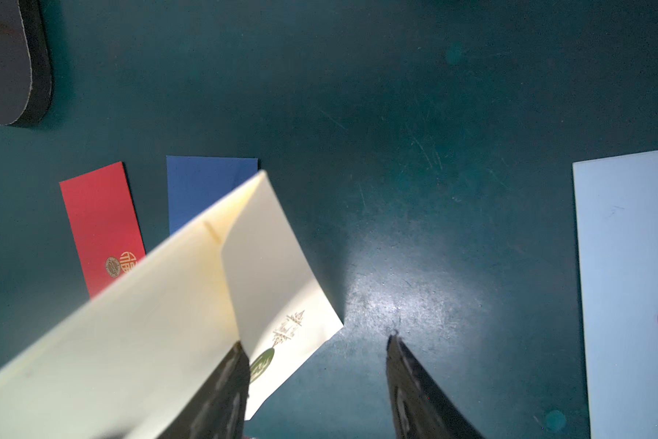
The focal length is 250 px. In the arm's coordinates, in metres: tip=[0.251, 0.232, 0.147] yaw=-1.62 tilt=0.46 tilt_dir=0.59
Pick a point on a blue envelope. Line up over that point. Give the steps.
Blue envelope: pixel (206, 182)
Going straight down, the gripper lands at: (356, 259)
Offset right in the picture ≈ -0.157 m
Offset up in the picture ≈ 0.065 m
Picture right, in the arm's axes = (cos(yaw), sin(yaw)) = (cos(-1.62), sin(-1.62)) = (-0.049, -0.999)
Picture up, in the arm's axes = (-sin(yaw), cos(yaw)) = (0.999, -0.049)
Move = offset right * picture right + offset up * picture up = -0.157 * (-0.049, -0.999) + 0.065 * (0.999, -0.049) = (0.073, 0.154) m
Goal = tip + move = (0.251, 0.232) + (0.073, 0.154) = (0.324, 0.386) m
Distance to move = sqrt(0.073^2 + 0.154^2) = 0.170 m
Lined up before moving (within 0.02 m)? 0.170 >= 0.02, so no
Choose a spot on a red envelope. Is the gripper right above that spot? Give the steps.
Red envelope: pixel (103, 225)
Going straight down, the gripper lands at: (356, 259)
Offset right in the picture ≈ -0.313 m
Offset up in the picture ≈ 0.016 m
Picture right, in the arm's axes = (cos(yaw), sin(yaw)) = (cos(-1.62), sin(-1.62)) = (-0.049, -0.999)
Picture up, in the arm's axes = (-sin(yaw), cos(yaw)) = (0.999, -0.049)
Move = offset right * picture right + offset up * picture up = -0.313 * (-0.049, -0.999) + 0.016 * (0.999, -0.049) = (0.031, 0.312) m
Goal = tip + move = (0.251, 0.232) + (0.031, 0.312) = (0.282, 0.544) m
Distance to move = sqrt(0.031^2 + 0.312^2) = 0.314 m
Lined up (within 0.02 m)? 0.314 >= 0.02, so no
